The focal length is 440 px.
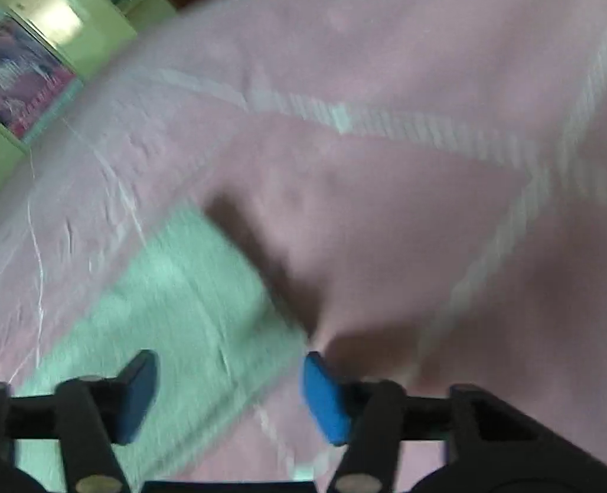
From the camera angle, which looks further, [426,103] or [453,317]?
[426,103]

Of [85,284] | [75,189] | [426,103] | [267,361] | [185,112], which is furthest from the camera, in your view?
[75,189]

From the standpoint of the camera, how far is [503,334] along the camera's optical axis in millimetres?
132

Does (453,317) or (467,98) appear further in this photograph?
(467,98)

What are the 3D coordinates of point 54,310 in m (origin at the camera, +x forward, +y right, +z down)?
(0.358, -0.231, 0.060)

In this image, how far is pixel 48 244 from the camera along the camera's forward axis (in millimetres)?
476

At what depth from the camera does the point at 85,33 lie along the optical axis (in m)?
1.633

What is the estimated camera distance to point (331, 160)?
245 millimetres

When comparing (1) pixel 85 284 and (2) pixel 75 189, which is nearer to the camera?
(1) pixel 85 284

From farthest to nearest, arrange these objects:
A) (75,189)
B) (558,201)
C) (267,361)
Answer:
1. (75,189)
2. (267,361)
3. (558,201)

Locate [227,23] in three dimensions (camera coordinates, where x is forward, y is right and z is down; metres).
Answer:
(0.568, -0.100, -0.323)

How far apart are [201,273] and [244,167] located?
8.9 cm

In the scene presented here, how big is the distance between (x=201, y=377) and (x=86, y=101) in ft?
3.170

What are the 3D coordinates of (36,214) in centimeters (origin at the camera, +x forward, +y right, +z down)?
(60.6, -42.4, -5.4)

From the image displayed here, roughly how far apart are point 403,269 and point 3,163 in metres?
2.018

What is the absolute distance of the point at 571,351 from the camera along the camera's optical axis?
115 mm

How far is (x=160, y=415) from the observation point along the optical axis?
19.6 centimetres

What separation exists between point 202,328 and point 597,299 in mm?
180

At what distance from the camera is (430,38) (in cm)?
26.1

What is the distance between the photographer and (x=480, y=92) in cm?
20.4

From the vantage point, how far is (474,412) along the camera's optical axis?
8.4cm

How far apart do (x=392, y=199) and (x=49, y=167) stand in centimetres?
78.5
